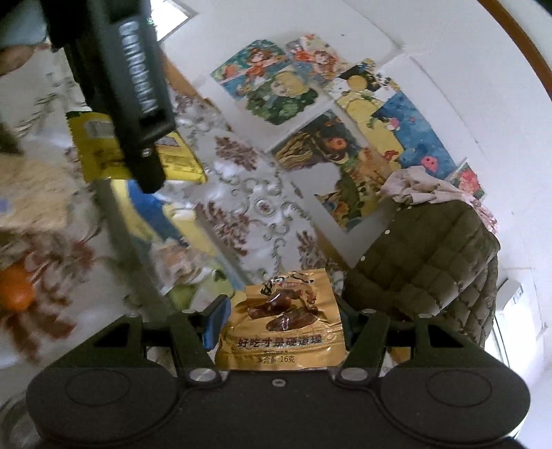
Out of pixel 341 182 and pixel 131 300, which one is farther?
pixel 341 182

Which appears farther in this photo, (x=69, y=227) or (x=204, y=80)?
(x=204, y=80)

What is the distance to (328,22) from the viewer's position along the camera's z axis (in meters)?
1.058

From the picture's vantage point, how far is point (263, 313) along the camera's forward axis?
12.9cm

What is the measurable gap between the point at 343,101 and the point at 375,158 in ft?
1.075

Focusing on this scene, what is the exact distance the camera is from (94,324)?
0.172 m

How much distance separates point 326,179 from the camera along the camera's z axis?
1183 millimetres

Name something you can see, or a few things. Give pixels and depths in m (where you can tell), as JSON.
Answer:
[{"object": "yellow packet", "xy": [104, 152]}, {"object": "gold snack pouch", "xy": [286, 321], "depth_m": 0.123}]

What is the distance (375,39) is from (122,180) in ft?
4.876

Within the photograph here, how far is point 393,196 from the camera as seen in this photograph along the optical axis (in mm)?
1024

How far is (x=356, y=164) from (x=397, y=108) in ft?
1.319

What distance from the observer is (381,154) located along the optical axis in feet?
3.781

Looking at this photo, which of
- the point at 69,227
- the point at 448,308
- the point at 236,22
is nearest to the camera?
the point at 69,227

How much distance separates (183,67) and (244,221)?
1.121 metres

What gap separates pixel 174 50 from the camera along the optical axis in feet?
3.664

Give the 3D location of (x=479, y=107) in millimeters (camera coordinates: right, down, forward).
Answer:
(1235, -809, 1075)

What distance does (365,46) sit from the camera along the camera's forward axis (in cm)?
107.1

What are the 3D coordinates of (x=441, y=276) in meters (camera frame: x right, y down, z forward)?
(0.481, 0.115, 0.653)
